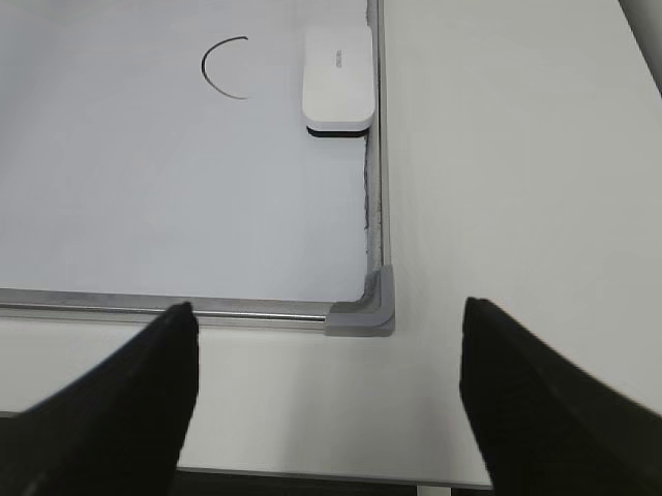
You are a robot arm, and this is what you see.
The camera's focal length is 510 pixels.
Query: What's the distance from my viewpoint to point x=456, y=454, in centimeters? Number only.
Result: 29.4
Query: What's the distance from my viewpoint to point x=349, y=214, in centimeters? Number only.
Result: 38.5
Query: What's the distance from my viewpoint to point x=236, y=57, in centimeters? Number only.
Result: 49.8
Query: What's the distance from my viewpoint to point x=224, y=401, in centimeters? Number only.
Result: 31.2
